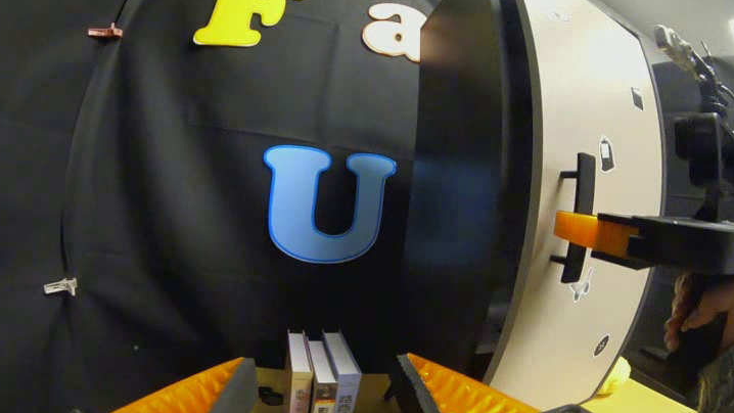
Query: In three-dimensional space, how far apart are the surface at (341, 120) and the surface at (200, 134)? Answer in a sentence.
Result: As the crow flies, the surface at (341, 120) to the surface at (200, 134) is 33.3 centimeters.
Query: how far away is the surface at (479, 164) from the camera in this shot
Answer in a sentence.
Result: Measured from the camera, the surface at (479, 164) is 41.0 centimeters away.
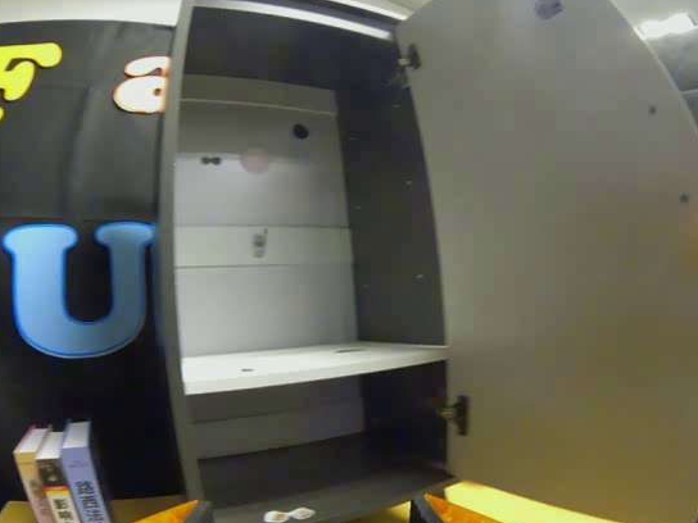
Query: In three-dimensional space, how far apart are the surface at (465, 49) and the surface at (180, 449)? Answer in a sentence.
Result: As the crow flies, the surface at (465, 49) to the surface at (180, 449) is 65.5 centimeters.
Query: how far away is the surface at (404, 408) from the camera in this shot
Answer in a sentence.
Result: Measured from the camera, the surface at (404, 408) is 61.2 centimeters away.
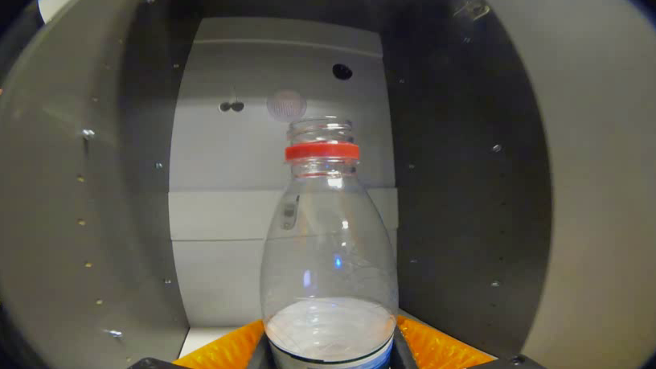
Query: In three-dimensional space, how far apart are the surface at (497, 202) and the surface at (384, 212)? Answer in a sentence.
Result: As the crow flies, the surface at (497, 202) to the surface at (384, 212) is 21.2 centimeters.
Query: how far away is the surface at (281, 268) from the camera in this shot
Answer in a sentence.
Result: Measured from the camera, the surface at (281, 268) is 9.5 centimeters away.
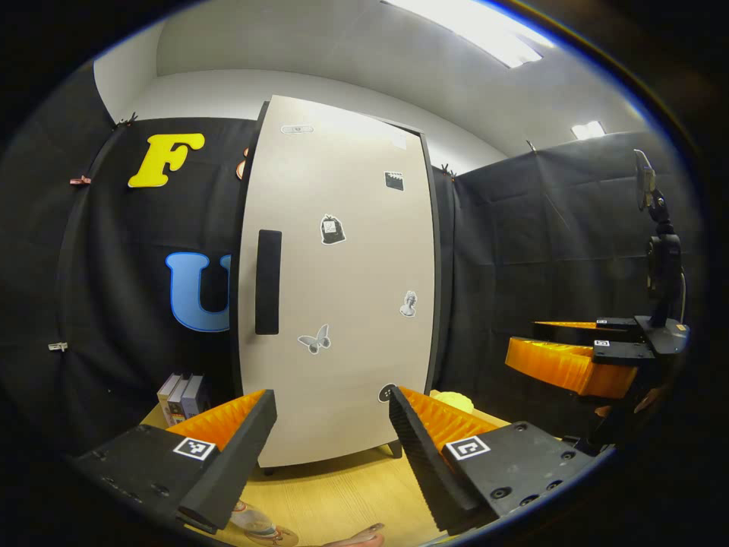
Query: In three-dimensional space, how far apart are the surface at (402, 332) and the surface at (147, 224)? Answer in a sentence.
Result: As the crow flies, the surface at (402, 332) to the surface at (147, 224) is 90.0 centimeters.
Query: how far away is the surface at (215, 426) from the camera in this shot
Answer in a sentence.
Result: Measured from the camera, the surface at (215, 426) is 7.8 centimeters away.
